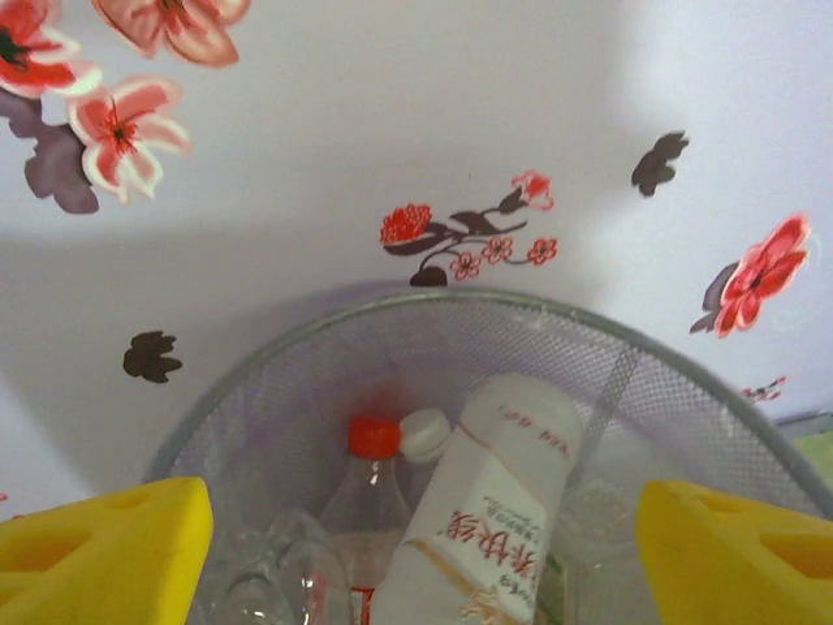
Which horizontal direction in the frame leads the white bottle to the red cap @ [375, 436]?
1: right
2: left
2

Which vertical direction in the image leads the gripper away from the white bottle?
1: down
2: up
2

